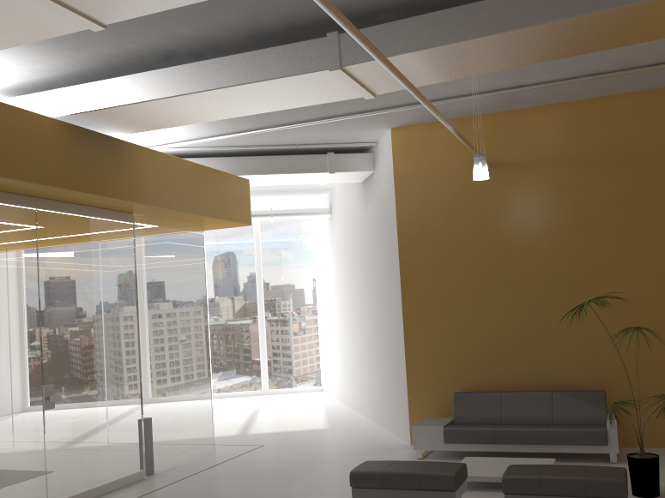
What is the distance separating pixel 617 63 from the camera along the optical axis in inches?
342

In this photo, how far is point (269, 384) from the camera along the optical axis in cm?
1838

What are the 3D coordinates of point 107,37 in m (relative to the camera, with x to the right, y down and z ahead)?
(-2.03, -1.91, 6.85)

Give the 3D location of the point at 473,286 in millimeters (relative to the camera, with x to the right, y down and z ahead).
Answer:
(1918, 518, 10469)

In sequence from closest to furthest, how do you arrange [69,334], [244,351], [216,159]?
[69,334] → [216,159] → [244,351]

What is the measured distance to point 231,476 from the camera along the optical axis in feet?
29.8

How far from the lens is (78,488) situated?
803 cm

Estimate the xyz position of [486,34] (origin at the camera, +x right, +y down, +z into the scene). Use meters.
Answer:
(1.23, -1.71, 6.19)

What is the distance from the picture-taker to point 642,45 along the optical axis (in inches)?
319

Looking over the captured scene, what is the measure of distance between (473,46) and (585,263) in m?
4.55

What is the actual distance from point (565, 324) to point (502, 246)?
1.31 metres

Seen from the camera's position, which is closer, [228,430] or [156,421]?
[156,421]

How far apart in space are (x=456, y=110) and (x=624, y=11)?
4341 mm

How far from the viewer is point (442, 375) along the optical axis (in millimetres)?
10546

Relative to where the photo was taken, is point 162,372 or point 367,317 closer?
point 162,372

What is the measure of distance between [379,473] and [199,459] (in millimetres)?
4035

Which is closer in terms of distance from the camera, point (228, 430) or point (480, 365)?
point (480, 365)

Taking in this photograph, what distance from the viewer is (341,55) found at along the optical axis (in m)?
6.62

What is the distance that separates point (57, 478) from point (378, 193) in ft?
20.9

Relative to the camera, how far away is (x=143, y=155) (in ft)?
29.2

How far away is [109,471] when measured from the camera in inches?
336

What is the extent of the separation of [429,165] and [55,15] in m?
6.39

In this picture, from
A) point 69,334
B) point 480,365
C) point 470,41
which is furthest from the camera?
point 480,365
